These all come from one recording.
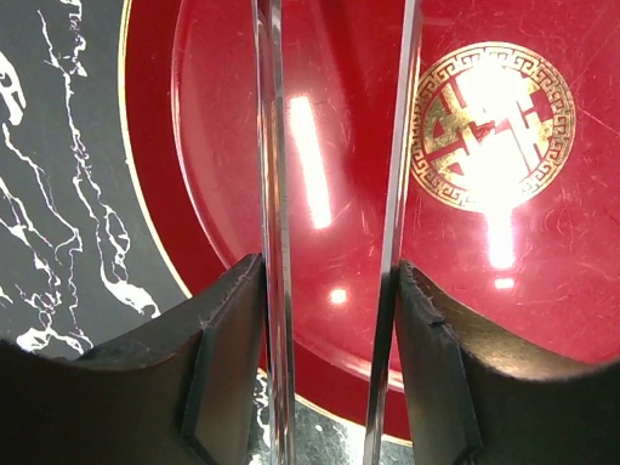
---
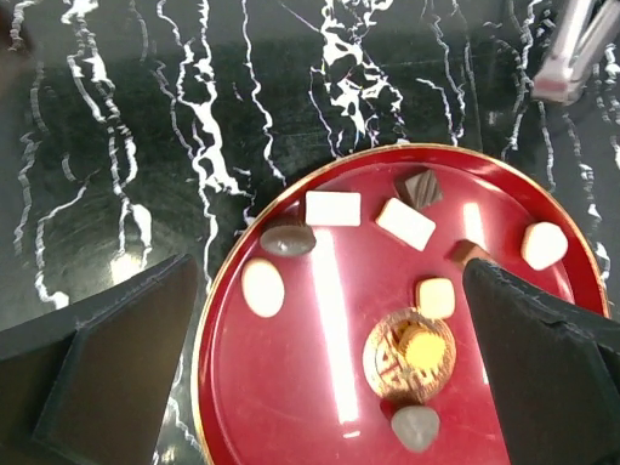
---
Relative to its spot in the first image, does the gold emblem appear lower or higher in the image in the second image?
lower
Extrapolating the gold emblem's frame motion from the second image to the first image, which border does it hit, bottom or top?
top
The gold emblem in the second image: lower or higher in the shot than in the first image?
lower
